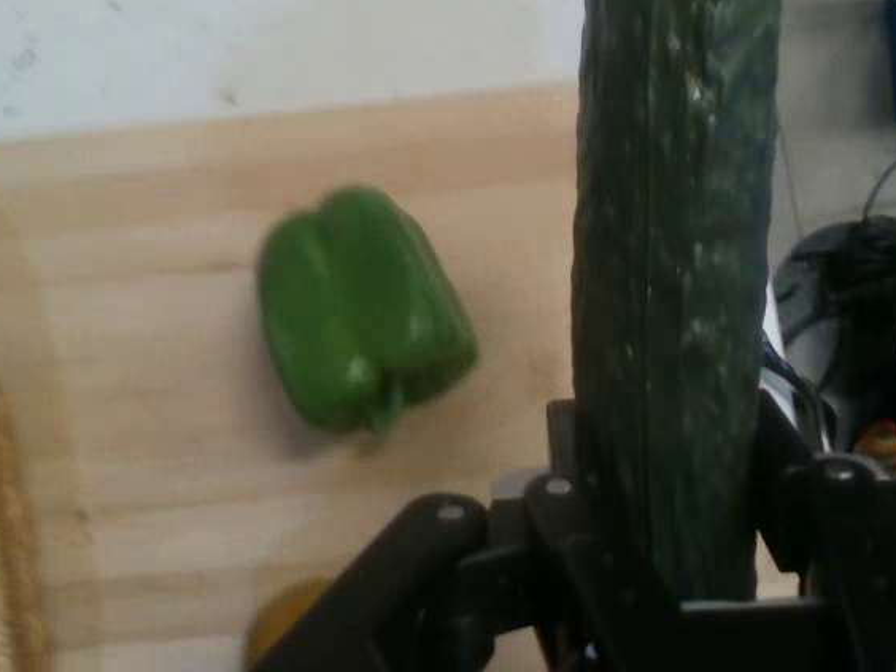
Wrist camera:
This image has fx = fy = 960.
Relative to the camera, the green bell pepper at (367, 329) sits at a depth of 32.5 cm.
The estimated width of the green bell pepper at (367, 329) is 6.6 cm.
